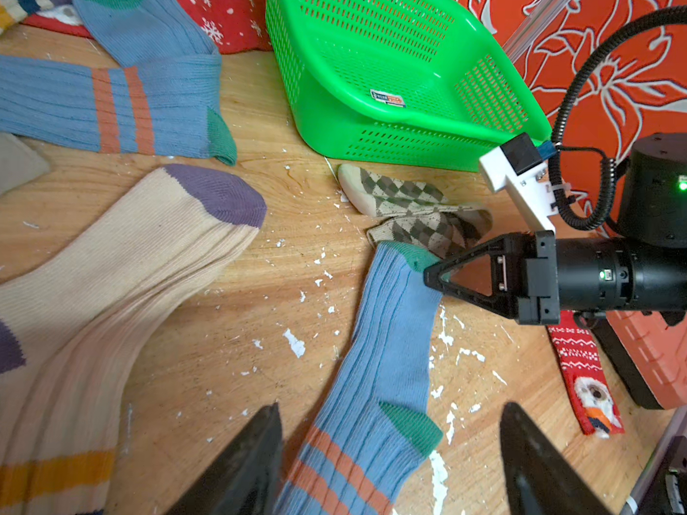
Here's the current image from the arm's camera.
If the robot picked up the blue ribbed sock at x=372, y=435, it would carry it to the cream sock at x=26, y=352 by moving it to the left in the frame.
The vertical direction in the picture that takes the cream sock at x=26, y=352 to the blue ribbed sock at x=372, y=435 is down.
